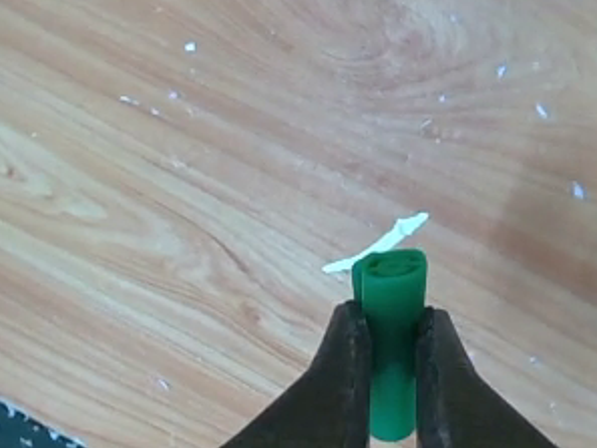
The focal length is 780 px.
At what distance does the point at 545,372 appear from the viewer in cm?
19.9

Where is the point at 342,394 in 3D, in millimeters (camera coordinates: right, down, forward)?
(6, 22, 101)

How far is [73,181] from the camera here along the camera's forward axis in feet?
0.80

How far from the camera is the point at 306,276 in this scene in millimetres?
220

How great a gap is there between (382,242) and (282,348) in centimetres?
4.6

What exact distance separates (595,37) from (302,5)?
74 millimetres

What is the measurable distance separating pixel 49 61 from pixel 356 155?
9.6 centimetres

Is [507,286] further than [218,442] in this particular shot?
No

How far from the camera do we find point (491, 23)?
0.600 feet

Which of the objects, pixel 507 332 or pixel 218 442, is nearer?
pixel 507 332

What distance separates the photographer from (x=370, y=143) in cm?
20.3

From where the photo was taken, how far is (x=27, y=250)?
0.843ft

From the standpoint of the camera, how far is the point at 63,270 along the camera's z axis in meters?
0.25

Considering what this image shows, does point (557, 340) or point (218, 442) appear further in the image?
point (218, 442)

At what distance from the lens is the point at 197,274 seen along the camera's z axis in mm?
234

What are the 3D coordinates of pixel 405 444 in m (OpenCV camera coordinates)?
(0.031, 0.063, 0.221)

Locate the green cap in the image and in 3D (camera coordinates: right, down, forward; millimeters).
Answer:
(392, 276), at (16, 9, 131)
